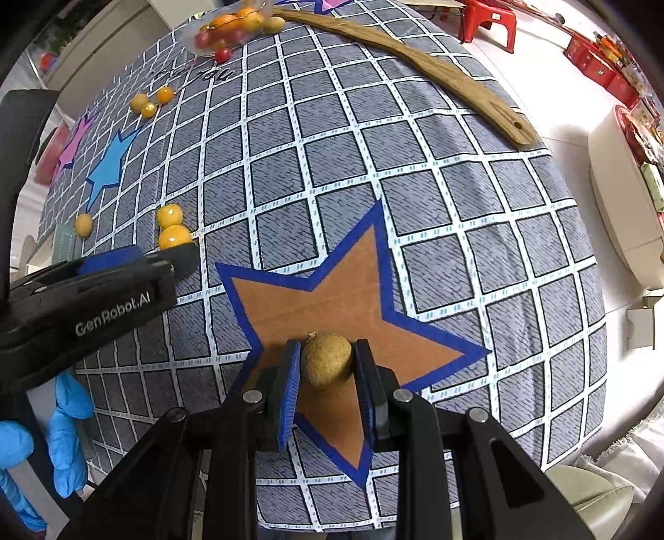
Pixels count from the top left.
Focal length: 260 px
In this image, the depth of the surface at (x=386, y=318) is roughly 12.8 centimeters.
From the viewpoint, the brown star at (x=332, y=299) is farther than the brown longan at (x=326, y=360) by approximately 2.9 centimeters.
The surface at (x=385, y=447) sits 6.3 centimeters from the camera.
The distance from the camera to the surface at (x=315, y=136) comes out to 15.2 centimeters.
As for the surface at (x=418, y=328) and the surface at (x=142, y=429), the farther away is the surface at (x=142, y=429).
